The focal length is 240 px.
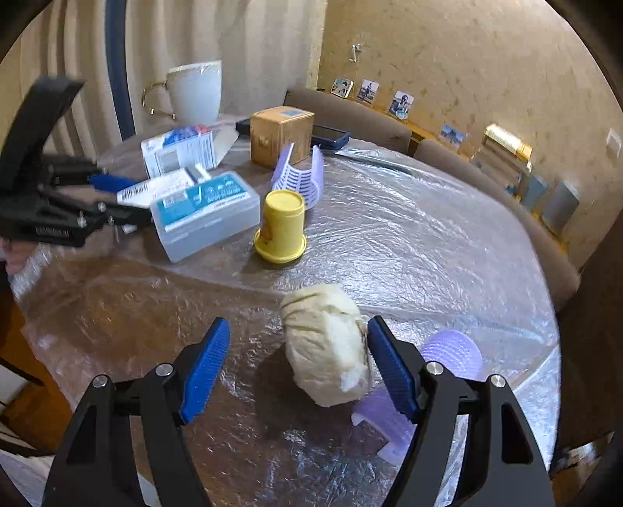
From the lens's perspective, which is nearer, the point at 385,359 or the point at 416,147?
the point at 385,359

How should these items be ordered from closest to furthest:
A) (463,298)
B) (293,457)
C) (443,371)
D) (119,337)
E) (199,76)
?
1. (443,371)
2. (293,457)
3. (119,337)
4. (463,298)
5. (199,76)

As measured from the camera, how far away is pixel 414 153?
0.950m

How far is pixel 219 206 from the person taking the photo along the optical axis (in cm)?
16.1

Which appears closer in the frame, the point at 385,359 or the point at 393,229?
the point at 385,359

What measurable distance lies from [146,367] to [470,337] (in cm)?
21.3

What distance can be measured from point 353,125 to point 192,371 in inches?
48.41

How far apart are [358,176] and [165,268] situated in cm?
21.2

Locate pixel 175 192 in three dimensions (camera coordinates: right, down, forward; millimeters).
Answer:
(-101, -56, 170)

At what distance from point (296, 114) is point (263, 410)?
0.839ft

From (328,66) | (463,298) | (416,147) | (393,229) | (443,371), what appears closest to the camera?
(443,371)

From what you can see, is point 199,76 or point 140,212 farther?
point 199,76

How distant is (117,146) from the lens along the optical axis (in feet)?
0.976

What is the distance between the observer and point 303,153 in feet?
0.833

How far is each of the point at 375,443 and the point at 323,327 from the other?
0.236 ft

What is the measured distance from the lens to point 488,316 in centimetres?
14.4

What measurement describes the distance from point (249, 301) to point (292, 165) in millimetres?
170

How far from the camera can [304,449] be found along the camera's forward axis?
0.091 meters

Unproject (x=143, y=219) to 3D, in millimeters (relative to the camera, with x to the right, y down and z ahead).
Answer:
(-129, -35, 165)

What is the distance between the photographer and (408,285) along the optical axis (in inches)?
6.31

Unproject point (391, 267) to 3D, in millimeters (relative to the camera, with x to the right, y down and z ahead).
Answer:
(68, 4, 170)

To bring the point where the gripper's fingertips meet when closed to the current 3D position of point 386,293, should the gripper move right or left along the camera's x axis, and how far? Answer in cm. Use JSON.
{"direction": "right", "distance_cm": 5.8}

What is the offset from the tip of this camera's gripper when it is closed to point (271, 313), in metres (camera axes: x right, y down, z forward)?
(-0.018, -0.006, 0.010)

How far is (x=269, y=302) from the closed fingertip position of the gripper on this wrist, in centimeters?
2.7

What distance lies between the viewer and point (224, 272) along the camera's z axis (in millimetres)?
155

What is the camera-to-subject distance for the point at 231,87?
40.82 inches

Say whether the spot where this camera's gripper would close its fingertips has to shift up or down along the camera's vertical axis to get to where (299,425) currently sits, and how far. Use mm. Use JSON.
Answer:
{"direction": "down", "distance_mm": 46}
